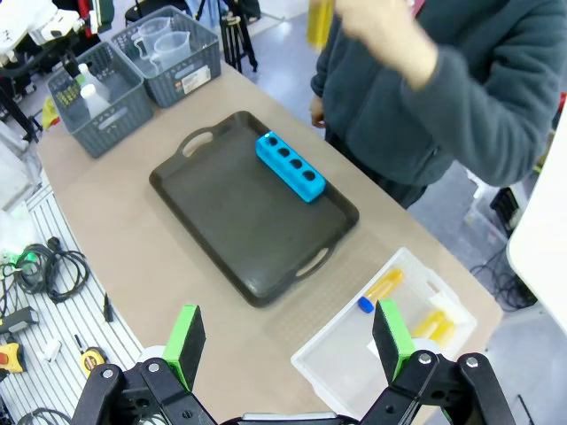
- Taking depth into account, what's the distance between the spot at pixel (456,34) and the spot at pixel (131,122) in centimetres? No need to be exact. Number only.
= 74
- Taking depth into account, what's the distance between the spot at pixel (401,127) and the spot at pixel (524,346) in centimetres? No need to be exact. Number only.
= 162
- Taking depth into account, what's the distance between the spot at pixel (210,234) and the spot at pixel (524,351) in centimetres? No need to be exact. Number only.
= 179
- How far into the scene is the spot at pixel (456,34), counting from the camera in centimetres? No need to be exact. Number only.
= 41
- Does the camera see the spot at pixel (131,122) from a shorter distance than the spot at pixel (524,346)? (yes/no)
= Yes.
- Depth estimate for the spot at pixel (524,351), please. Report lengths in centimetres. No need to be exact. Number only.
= 133
